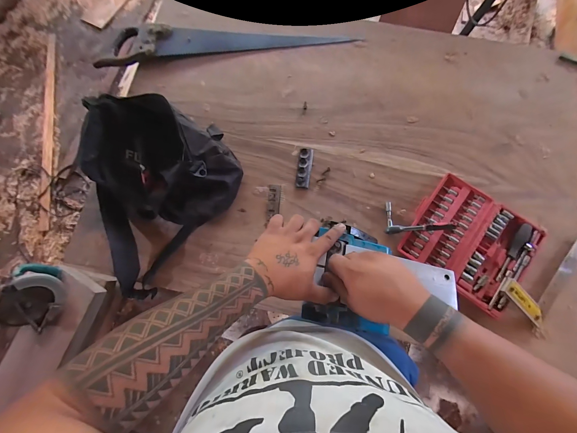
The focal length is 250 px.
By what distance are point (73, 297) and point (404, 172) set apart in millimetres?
1283

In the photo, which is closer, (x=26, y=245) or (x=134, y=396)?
(x=134, y=396)

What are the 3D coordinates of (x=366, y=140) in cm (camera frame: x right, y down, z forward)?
(20.4, -19.7, 66.4)

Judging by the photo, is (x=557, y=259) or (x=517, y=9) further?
(x=517, y=9)

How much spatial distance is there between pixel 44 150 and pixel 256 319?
1.526 metres

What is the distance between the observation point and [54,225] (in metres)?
1.303

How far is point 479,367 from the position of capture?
11.22 inches

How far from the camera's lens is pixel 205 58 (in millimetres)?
725

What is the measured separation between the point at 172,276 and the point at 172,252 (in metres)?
0.057

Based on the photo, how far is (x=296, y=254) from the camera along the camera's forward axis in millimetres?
374

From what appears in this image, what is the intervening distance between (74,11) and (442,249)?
2.593 m

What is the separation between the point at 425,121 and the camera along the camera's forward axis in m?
0.673

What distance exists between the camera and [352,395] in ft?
0.764

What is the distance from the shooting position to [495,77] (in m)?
0.682

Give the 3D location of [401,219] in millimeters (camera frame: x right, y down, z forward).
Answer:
(274, 7, 620)

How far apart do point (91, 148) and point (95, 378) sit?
51.2cm

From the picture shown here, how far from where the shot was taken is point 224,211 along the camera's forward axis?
0.610 m

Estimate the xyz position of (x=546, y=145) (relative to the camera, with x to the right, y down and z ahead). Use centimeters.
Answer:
(66.8, -18.5, 66.0)

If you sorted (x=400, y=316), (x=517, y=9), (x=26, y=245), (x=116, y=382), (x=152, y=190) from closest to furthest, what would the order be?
(x=116, y=382)
(x=400, y=316)
(x=152, y=190)
(x=26, y=245)
(x=517, y=9)

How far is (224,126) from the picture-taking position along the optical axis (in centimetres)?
67.8

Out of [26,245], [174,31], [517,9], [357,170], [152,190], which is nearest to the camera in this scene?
[152,190]

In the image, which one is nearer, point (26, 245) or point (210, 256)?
point (210, 256)

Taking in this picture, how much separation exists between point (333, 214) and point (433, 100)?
41.1 centimetres
